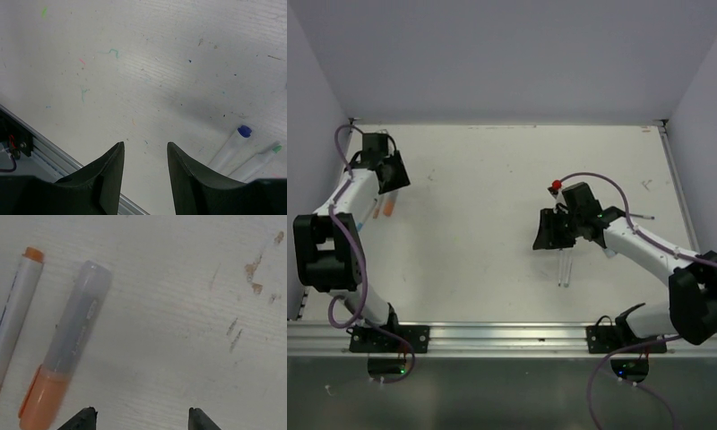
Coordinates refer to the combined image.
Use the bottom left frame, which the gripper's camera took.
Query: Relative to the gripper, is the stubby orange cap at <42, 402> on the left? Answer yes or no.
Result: yes
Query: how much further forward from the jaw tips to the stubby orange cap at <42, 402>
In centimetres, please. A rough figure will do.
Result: Around 4 centimetres to go.
